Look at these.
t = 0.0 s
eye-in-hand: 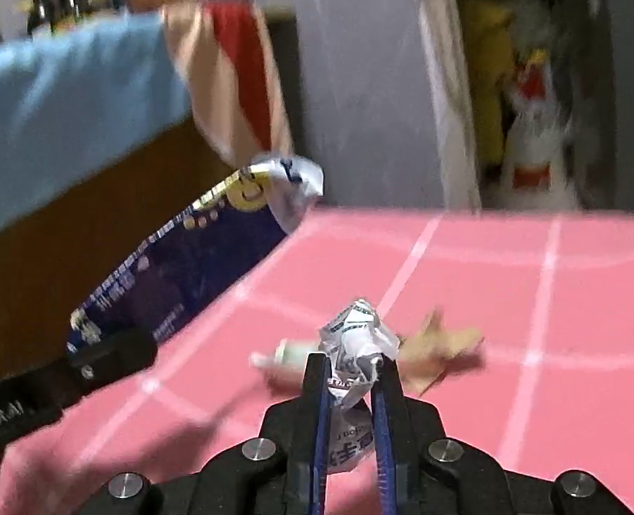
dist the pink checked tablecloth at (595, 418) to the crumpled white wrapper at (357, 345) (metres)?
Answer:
0.134
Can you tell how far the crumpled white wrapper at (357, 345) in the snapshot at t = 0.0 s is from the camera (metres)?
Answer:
0.128
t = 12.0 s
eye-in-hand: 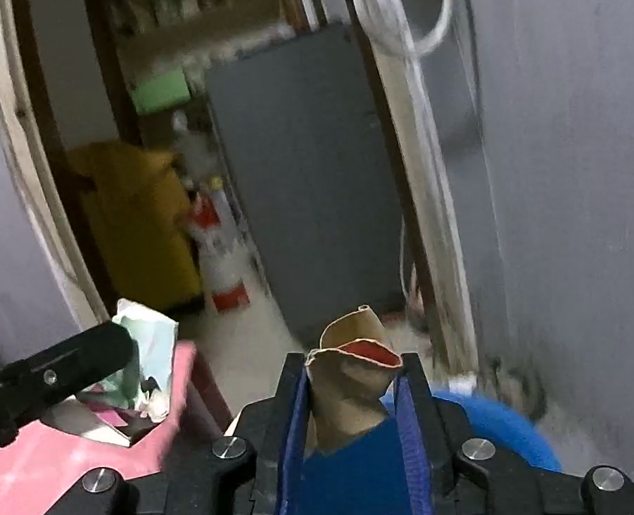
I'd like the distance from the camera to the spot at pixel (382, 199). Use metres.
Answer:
1.173
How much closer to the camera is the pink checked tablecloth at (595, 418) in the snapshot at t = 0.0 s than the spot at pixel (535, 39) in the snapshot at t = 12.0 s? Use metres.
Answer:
0.328
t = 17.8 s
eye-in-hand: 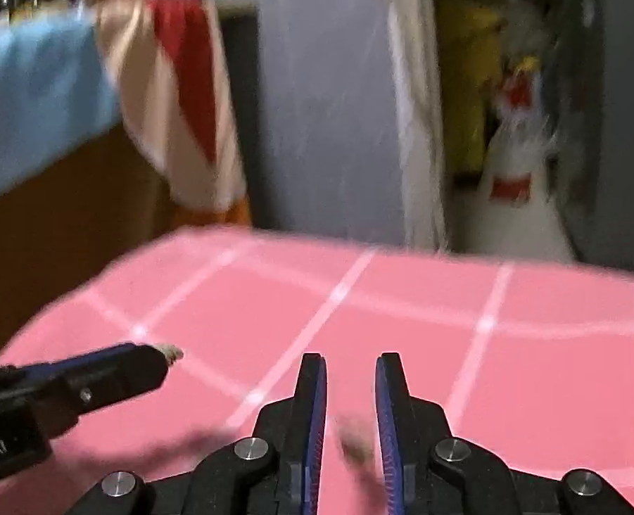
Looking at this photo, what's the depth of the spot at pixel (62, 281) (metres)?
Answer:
0.364
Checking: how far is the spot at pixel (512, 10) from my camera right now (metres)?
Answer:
1.216
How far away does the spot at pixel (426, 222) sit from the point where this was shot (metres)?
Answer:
0.693
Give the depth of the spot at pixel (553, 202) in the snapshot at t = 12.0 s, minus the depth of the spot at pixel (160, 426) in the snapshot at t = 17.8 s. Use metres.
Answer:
0.380
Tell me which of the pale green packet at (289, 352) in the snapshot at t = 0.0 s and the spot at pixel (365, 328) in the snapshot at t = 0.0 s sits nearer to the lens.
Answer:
spot at pixel (365, 328) in the snapshot at t = 0.0 s
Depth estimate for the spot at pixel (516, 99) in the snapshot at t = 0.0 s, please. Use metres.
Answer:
1.357
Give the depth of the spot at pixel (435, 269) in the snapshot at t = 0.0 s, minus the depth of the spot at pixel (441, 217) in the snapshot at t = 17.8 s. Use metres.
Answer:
-0.371
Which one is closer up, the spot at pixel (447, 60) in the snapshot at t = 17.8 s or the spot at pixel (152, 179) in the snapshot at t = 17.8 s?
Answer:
spot at pixel (152, 179) in the snapshot at t = 17.8 s
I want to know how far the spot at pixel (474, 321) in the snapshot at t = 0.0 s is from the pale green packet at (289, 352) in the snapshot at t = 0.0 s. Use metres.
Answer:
0.118
